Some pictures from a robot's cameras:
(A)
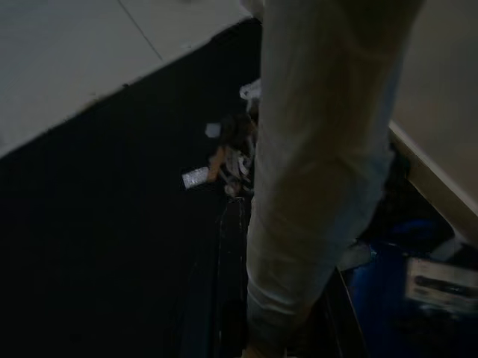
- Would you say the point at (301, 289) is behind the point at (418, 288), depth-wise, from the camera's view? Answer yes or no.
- No.
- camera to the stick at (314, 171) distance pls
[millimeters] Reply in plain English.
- Somewhere near 51 millimeters.
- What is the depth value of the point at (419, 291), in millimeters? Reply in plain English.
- Its depth is about 678 millimeters.
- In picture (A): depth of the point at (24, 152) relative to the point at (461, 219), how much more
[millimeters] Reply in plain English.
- It's 163 millimeters deeper.
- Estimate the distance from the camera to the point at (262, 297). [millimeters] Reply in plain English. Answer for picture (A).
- Around 63 millimeters.
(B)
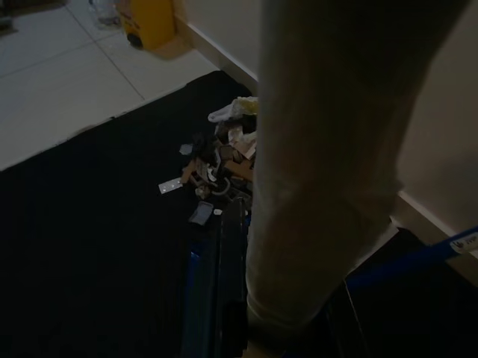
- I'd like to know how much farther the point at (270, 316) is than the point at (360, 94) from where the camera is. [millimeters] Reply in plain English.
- 22 millimeters.
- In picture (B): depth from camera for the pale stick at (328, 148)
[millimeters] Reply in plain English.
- The pale stick at (328, 148) sits about 47 millimeters away.
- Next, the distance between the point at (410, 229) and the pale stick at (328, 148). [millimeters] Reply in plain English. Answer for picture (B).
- Close to 907 millimeters.
